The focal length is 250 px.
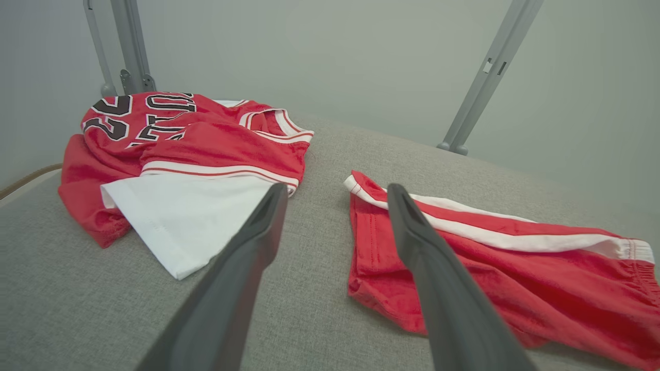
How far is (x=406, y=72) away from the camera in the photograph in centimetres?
63.5

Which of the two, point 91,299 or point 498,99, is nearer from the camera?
point 91,299

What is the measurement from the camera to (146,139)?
0.268 metres

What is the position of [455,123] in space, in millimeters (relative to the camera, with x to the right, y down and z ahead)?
(344, -149, 691)

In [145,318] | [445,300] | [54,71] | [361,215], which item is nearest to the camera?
[445,300]

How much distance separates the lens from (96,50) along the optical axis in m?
0.548

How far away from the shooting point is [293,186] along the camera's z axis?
25.4 centimetres

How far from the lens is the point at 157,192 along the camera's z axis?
210mm

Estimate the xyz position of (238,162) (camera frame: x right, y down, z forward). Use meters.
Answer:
(-0.095, -0.016, 0.264)

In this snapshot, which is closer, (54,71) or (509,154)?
(54,71)

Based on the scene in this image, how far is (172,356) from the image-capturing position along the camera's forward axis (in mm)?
50

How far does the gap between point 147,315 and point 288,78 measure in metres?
0.629

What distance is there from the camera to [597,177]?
721mm

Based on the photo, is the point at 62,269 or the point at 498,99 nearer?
the point at 62,269

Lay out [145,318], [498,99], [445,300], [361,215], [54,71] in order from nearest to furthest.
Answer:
[445,300] → [145,318] → [361,215] → [54,71] → [498,99]

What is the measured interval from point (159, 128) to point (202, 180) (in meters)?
0.106

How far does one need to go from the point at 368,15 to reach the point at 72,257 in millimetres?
655

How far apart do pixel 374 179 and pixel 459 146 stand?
0.523m

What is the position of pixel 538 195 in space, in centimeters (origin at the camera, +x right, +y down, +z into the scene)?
(30.4, 2.5, 35.9)

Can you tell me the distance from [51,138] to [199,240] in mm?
593

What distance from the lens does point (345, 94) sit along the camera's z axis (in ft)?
2.247

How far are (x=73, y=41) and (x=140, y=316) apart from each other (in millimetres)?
651

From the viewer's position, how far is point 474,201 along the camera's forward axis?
31.2 cm
